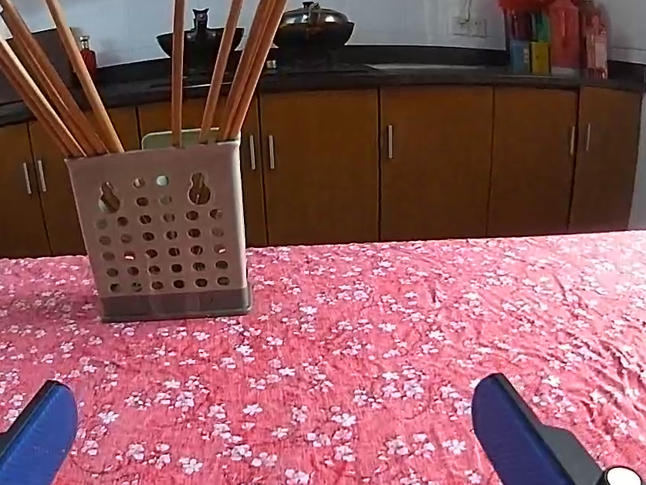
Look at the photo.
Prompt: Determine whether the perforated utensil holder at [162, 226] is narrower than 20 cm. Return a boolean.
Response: true

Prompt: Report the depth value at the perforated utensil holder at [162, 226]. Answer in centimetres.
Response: about 35.5 cm

